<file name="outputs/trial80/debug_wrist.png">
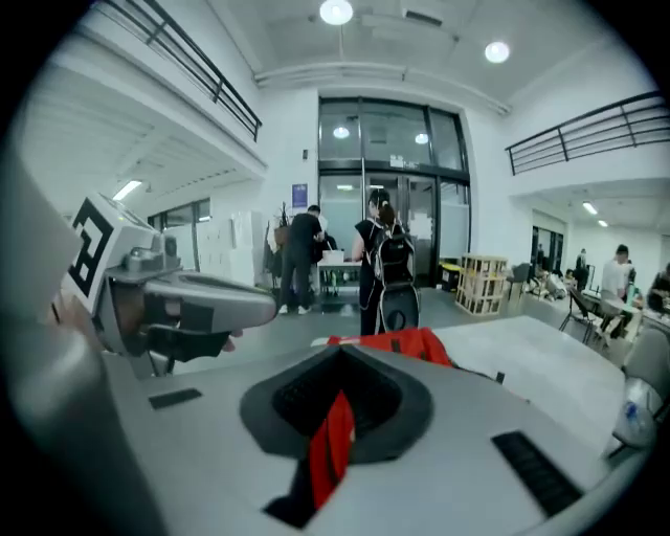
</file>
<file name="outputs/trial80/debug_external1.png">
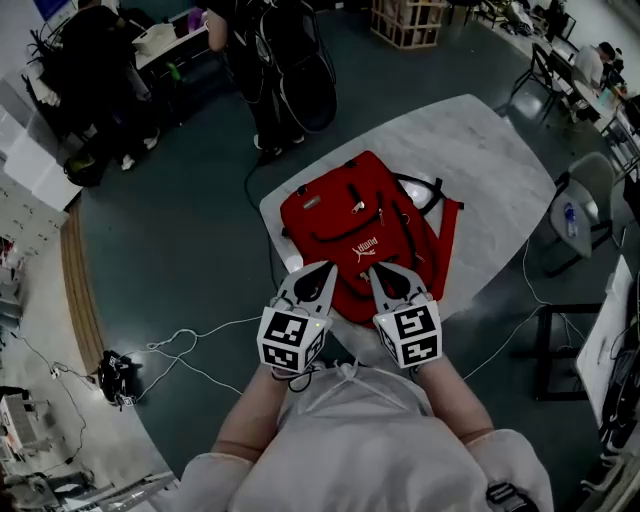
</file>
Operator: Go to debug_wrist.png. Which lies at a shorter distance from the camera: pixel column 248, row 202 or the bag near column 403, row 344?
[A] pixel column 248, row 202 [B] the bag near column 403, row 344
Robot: B
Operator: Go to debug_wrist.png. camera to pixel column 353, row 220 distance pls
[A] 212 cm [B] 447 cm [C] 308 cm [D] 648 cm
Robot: C
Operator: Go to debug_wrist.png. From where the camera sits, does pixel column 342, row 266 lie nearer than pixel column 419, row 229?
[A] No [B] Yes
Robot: B
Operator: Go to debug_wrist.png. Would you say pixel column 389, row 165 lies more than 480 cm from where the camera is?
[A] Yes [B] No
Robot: B
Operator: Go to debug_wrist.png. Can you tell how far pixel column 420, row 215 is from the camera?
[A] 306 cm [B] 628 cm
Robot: A
